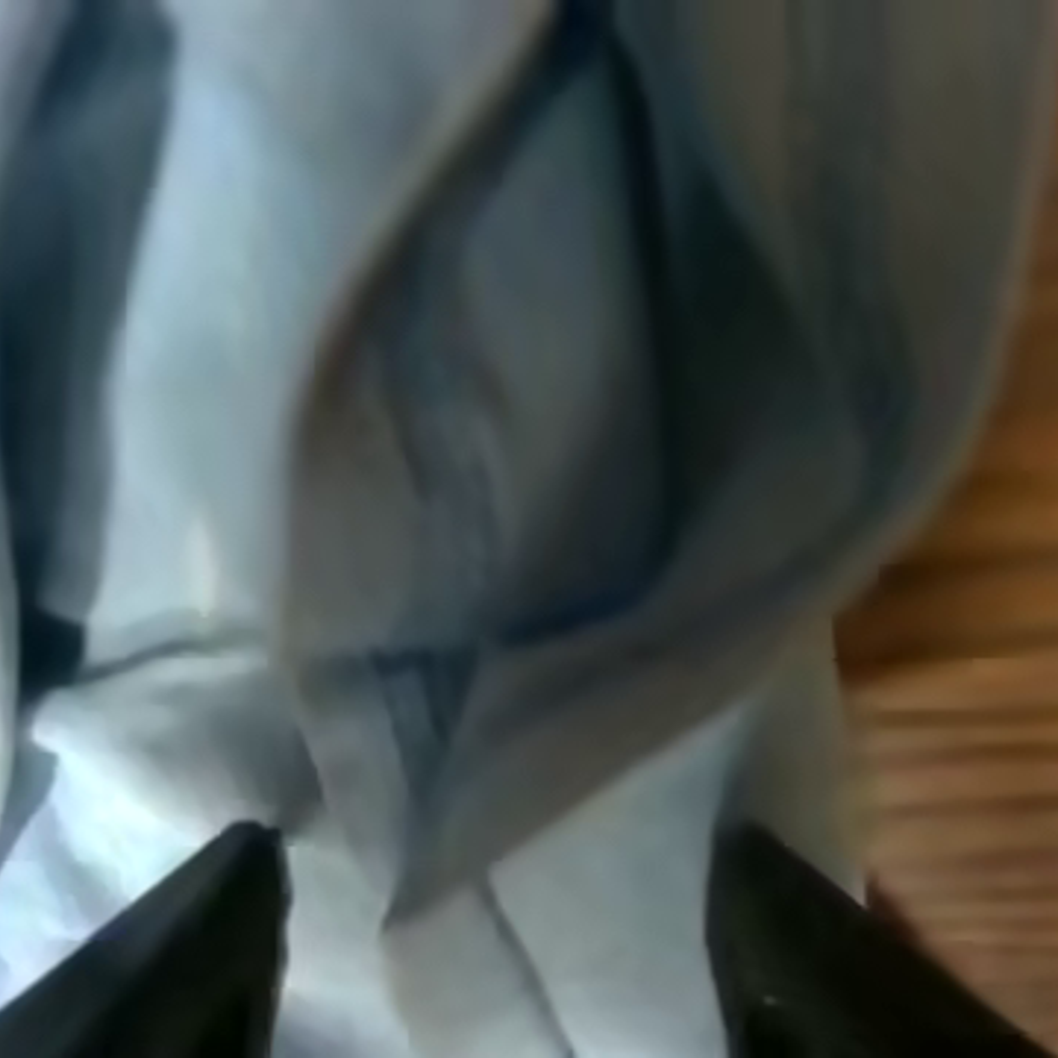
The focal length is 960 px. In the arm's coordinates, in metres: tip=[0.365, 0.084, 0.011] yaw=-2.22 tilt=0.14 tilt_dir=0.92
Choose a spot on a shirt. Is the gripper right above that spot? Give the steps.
Shirt: at (151, 442)
Where the gripper would land: (524, 715)
Offset right in the picture ~ -0.049 m
Offset up in the picture ~ 0.031 m
Picture right, in the arm's axes = (cos(yaw), sin(yaw)) = (cos(-2.22), sin(-2.22)) = (-0.605, -0.797)
Picture up, in the arm's axes = (-sin(yaw), cos(yaw)) = (0.797, -0.605)
Move = offset right * picture right + offset up * picture up = -0.049 * (-0.605, -0.797) + 0.031 * (0.797, -0.605) = (0.054, 0.020) m
Goal = tip + move = (0.365, 0.084) + (0.054, 0.020) = (0.419, 0.104) m
Distance to move = sqrt(0.054**2 + 0.020**2) = 0.058 m
Lined up (within 0.02 m)? 0.058 >= 0.02, so no
